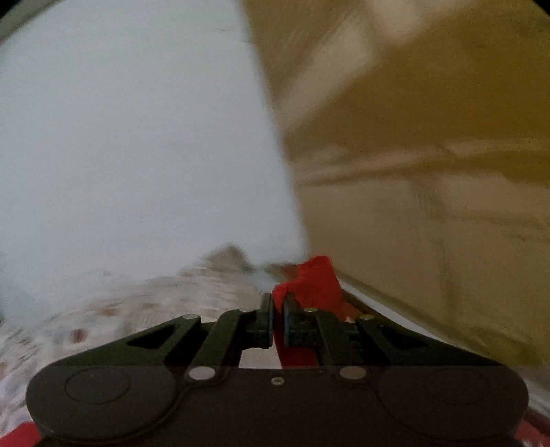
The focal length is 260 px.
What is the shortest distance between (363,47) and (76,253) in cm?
155.6

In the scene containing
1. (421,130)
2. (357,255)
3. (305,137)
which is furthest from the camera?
(305,137)

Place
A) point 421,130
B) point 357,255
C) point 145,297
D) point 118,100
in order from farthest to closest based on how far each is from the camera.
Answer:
point 118,100, point 357,255, point 145,297, point 421,130

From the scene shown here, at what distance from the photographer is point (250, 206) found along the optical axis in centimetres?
129.4

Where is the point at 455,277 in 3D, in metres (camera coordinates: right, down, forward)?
(0.354, 0.082, 0.422)

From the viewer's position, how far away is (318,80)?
0.683 metres

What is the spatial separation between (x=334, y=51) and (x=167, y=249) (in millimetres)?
1139

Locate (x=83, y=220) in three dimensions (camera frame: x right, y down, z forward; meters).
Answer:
(-1.056, -0.089, 1.091)

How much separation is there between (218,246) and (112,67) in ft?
4.110

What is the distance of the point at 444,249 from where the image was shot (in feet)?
1.439

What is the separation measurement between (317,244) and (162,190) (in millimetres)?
811

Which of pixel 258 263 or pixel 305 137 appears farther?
pixel 258 263

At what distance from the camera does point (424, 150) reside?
0.414 meters

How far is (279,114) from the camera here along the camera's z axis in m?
1.116

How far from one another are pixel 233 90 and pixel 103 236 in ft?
3.405

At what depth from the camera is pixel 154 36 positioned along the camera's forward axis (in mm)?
1033

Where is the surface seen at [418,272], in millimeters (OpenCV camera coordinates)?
(330, 85, 538)

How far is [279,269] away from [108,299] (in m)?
0.775

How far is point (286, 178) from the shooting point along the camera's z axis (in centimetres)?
131.8

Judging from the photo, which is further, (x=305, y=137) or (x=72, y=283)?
(x=72, y=283)

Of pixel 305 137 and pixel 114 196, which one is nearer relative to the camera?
pixel 305 137

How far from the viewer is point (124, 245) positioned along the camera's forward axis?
3.838 ft

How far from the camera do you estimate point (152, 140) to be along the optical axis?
3.742ft
